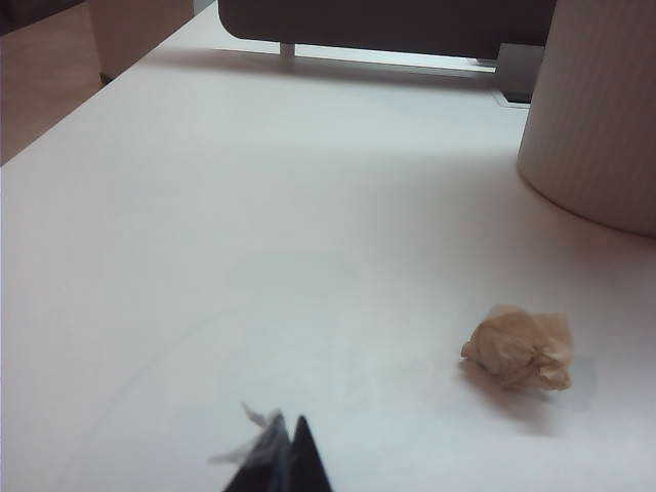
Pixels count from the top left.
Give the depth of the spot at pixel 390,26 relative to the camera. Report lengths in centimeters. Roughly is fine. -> ~70 centimeters
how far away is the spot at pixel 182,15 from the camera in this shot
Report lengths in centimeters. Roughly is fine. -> ~181 centimeters
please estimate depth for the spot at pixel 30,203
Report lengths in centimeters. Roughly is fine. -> ~37 centimeters
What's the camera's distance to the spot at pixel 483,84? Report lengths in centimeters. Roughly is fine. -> ~68 centimeters
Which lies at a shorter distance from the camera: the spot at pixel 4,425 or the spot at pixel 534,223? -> the spot at pixel 4,425
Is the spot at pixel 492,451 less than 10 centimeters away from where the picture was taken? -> no
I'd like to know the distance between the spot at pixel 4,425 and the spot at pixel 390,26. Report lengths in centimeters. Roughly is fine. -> ~67 centimeters
